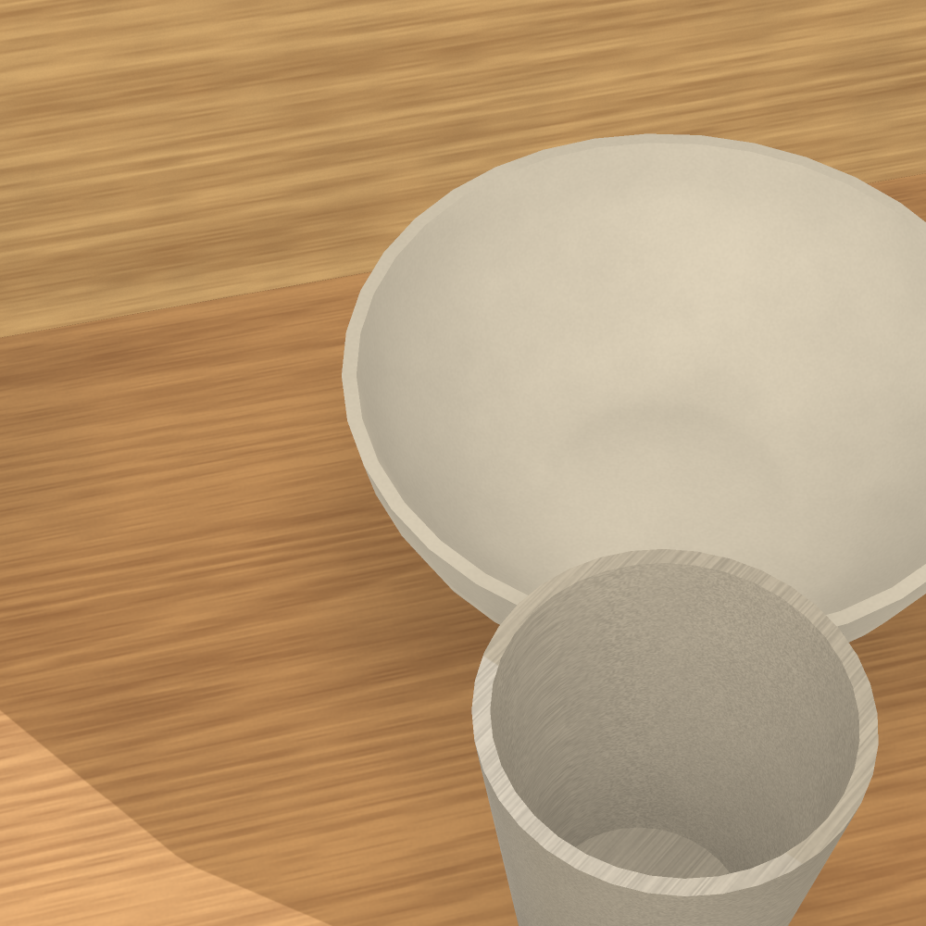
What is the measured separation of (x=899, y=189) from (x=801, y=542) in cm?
12.1

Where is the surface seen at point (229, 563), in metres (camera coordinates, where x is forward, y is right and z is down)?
(0.453, -0.051, 0.022)

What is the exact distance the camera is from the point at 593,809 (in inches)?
15.76

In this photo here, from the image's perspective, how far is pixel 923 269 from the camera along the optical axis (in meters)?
0.451

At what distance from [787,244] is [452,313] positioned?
0.079 m

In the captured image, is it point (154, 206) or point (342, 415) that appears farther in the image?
point (154, 206)

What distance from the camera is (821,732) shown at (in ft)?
1.162

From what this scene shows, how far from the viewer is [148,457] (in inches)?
18.57

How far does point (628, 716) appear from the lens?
1.259 feet

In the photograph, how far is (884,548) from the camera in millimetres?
437

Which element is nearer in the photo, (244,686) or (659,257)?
(244,686)

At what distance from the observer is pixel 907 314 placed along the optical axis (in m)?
0.457

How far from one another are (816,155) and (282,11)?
0.280 metres

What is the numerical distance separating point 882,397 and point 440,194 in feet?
1.640

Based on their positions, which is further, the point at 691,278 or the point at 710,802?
the point at 691,278

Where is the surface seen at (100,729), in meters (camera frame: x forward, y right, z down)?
(0.427, -0.075, 0.055)

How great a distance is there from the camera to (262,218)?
92.2 cm
